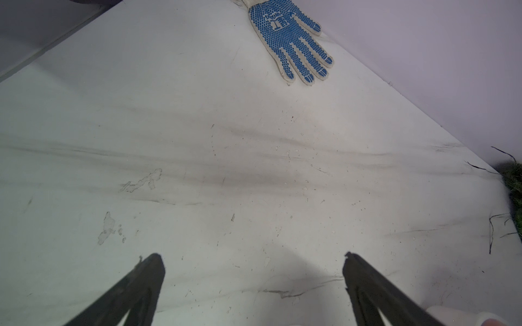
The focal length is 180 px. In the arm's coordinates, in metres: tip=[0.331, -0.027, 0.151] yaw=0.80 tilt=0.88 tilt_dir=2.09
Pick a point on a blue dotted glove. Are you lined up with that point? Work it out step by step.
Blue dotted glove: pixel (278, 19)
Where the gripper would land if it went straight down: (219, 247)
Offset right in the picture ≈ 0.080 m
Offset up in the picture ≈ 0.368 m
Picture right, in the arm's axes = (cos(yaw), sin(yaw)) = (cos(0.80), sin(0.80)) = (0.697, 0.717)
Picture up, in the arm's axes = (-sin(yaw), cos(yaw)) = (-0.717, 0.697)
Move = offset right * picture right + offset up * picture up = 0.080 * (0.697, 0.717) + 0.368 * (-0.717, 0.697) = (-0.208, 0.314) m
New position = tip + move = (0.331, -0.027) + (-0.208, 0.314) = (0.123, 0.287) m
Length of the move = sqrt((-0.208)^2 + 0.314^2) = 0.377 m
Lined up (within 0.02 m)? 0.377 >= 0.02, so no
